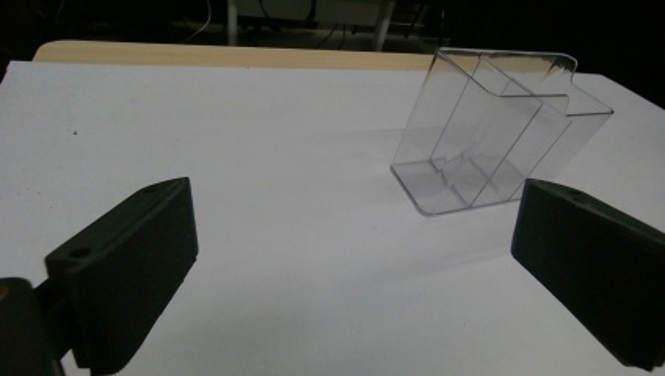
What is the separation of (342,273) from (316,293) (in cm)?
2.2

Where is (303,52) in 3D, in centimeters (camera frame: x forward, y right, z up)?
(46.7, -4.0, 18.7)

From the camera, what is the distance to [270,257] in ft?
0.680

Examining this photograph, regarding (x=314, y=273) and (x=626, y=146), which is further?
(x=626, y=146)

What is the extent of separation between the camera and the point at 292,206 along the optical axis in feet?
0.788

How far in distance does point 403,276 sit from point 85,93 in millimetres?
302

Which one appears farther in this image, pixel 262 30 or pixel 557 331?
pixel 262 30

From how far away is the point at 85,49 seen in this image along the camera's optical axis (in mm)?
367

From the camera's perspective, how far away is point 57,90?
288 millimetres

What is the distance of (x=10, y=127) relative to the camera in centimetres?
24.7

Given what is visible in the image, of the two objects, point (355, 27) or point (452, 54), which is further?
point (355, 27)

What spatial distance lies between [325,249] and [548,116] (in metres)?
0.166

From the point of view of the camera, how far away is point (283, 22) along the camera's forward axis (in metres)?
1.952

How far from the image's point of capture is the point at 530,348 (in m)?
0.195

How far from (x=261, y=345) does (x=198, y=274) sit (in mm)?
54

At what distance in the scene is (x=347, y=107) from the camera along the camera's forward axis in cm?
34.6

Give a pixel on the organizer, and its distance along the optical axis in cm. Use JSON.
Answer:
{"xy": [493, 132], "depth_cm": 23.2}

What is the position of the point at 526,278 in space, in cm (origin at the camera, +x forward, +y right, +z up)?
(23.0, 13.2, -6.1)
